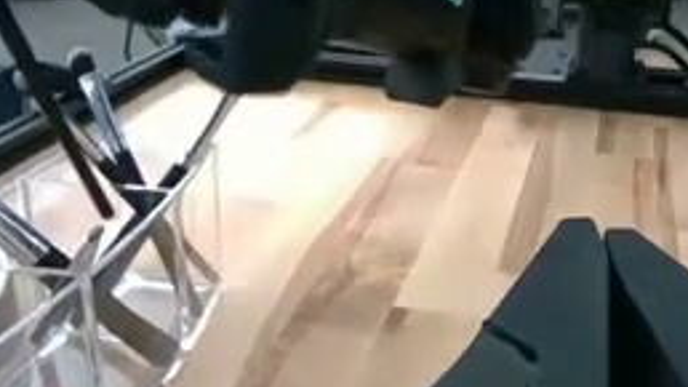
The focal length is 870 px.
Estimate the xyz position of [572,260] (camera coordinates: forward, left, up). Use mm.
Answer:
(91, -24, -7)

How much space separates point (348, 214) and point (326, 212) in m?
0.013

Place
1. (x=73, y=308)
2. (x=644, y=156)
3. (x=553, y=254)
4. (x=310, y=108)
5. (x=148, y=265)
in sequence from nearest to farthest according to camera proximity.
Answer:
1. (x=553, y=254)
2. (x=73, y=308)
3. (x=148, y=265)
4. (x=644, y=156)
5. (x=310, y=108)

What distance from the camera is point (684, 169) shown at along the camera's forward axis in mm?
572

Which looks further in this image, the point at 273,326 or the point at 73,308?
the point at 273,326

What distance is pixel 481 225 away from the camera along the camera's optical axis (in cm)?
50.7

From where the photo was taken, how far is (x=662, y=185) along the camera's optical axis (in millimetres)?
551

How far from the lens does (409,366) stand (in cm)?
38.8

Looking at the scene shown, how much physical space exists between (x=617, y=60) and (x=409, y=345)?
37.9cm

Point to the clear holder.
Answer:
(46, 345)

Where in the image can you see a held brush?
[44,81]

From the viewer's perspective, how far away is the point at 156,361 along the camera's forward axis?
38.8 cm

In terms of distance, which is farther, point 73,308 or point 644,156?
point 644,156

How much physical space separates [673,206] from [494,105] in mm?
211

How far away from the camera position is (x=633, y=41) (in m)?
0.667

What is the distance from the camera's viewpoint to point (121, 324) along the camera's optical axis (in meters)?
0.376

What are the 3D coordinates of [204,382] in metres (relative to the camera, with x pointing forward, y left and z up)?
(0.387, 0.055, -0.078)

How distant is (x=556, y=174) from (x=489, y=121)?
0.104m

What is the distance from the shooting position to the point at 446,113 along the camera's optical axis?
2.225 feet
